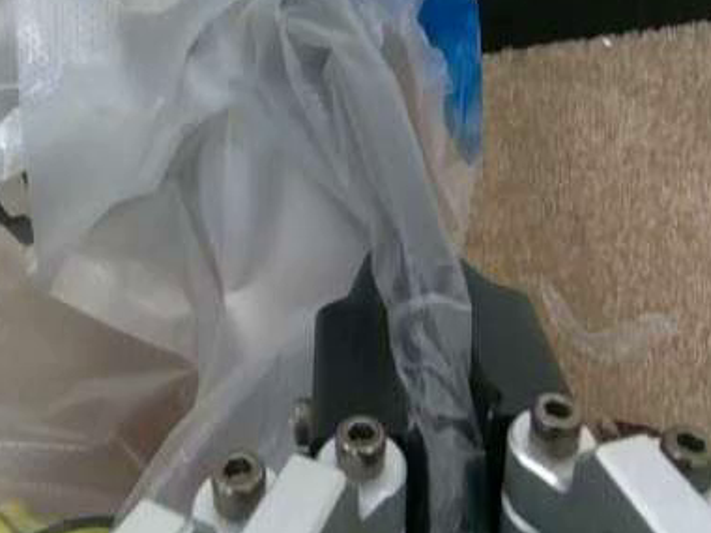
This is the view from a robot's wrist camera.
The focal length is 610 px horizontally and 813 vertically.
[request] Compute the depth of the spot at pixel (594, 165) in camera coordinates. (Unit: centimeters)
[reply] 40.9 centimeters
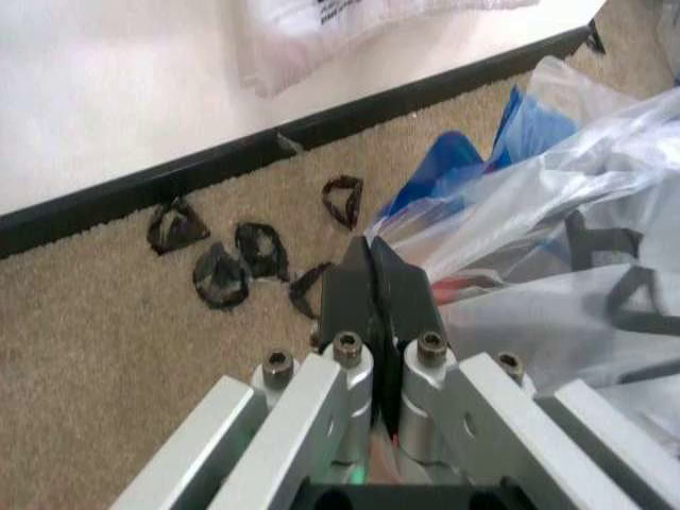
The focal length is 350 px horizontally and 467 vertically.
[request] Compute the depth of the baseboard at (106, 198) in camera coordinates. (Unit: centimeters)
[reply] 37.8 centimeters
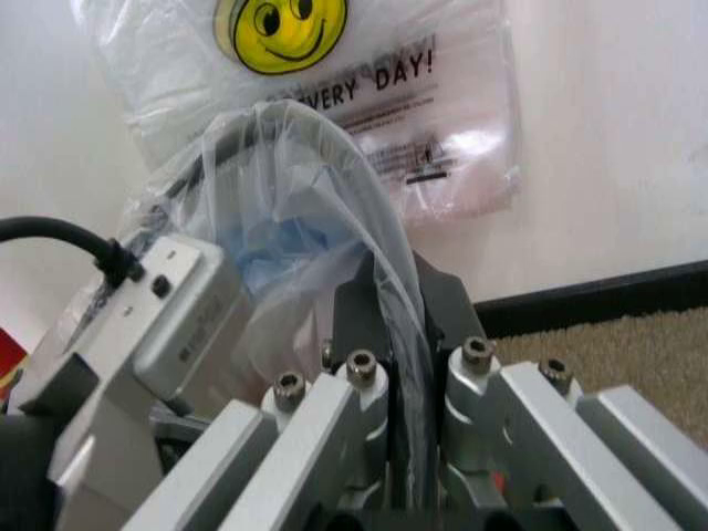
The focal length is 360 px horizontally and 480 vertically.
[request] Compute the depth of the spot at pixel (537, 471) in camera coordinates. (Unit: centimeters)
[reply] 6.6 centimeters
